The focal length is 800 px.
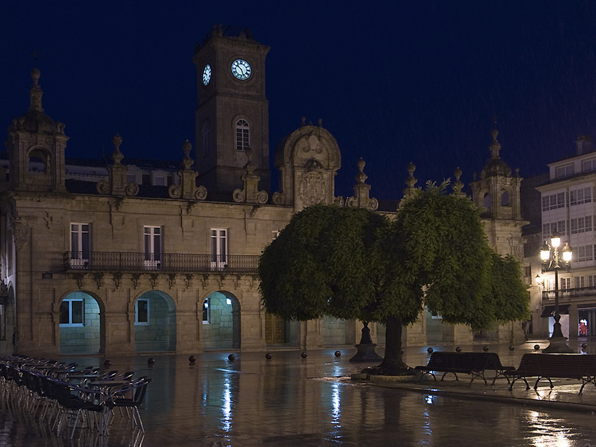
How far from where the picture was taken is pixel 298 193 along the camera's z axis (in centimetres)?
4582

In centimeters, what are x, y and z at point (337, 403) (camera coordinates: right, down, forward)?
(79, 360, 1604)

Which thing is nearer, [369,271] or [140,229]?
[369,271]

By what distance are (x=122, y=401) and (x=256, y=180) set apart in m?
33.4

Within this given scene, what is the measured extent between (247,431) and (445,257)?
9.28m

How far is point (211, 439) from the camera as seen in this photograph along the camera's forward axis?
11.7 m

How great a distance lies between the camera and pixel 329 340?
47090 millimetres

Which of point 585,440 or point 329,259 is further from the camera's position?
point 329,259

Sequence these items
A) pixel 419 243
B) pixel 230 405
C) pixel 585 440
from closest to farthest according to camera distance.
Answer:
pixel 585 440 < pixel 230 405 < pixel 419 243

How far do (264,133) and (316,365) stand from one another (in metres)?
24.7

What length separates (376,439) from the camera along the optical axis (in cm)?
1146

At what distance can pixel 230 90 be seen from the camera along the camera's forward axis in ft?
164

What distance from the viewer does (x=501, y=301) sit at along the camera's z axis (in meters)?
21.6

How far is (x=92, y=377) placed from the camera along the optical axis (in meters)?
15.0

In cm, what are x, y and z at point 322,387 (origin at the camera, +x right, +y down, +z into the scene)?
(61, 403, 1973)

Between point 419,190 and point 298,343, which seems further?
point 298,343

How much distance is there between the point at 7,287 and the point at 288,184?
16313 mm

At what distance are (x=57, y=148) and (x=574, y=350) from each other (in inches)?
1039

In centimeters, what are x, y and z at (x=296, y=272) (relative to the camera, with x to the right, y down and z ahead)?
(-3, 131, 2142)

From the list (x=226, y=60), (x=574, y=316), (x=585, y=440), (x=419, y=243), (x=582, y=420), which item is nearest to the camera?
(x=585, y=440)

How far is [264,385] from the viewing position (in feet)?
67.7

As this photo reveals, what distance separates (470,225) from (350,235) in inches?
123

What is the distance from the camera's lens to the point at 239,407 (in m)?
15.5
